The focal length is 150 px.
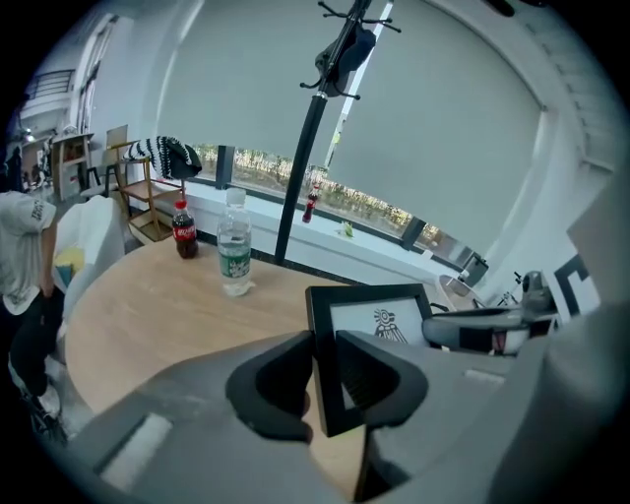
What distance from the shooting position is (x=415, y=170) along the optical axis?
805 mm

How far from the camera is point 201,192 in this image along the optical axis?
3.023ft

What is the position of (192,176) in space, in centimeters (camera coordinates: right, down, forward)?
(-76.5, -47.7, 67.4)

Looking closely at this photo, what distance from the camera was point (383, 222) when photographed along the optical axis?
1169 millimetres

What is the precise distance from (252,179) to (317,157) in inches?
24.51

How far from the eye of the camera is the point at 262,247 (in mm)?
1036

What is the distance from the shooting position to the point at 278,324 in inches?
11.22

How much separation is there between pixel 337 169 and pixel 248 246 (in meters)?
0.860

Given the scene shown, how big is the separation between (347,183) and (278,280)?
2.686 ft

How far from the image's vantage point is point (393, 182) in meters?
0.873

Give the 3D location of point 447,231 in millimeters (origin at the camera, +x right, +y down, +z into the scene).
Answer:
(1046, -192, 982)

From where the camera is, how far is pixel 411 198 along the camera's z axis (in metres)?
0.905

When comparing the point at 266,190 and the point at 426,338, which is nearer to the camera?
the point at 426,338

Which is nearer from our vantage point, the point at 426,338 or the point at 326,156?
the point at 426,338

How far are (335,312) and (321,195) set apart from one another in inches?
43.94

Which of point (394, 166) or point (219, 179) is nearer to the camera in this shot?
point (394, 166)

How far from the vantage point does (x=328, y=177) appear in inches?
36.03
